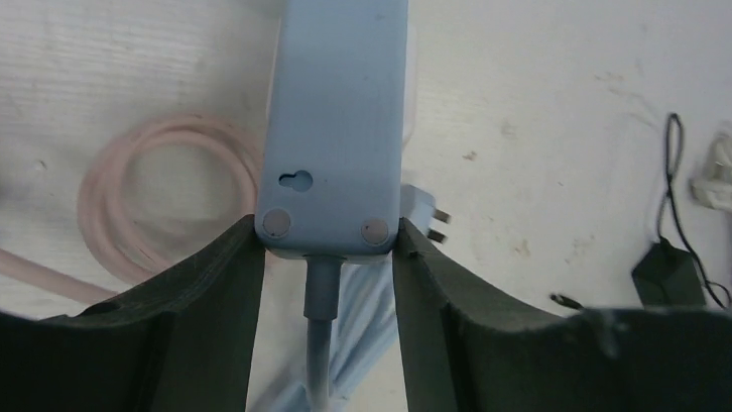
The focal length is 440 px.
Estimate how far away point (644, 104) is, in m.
0.38
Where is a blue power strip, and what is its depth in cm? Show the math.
Location: (337, 79)
Edge pixels: (263, 165), (399, 171)
Size in the image = √((399 − 263)² + (171 − 165)²) = 136 px
Actual size ≈ 4.0 cm
Distance from the camera = focal length × actual size / size in the image = 440 × 4.0 / 136 = 12.9 cm
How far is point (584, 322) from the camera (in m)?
0.03
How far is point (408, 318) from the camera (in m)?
0.10
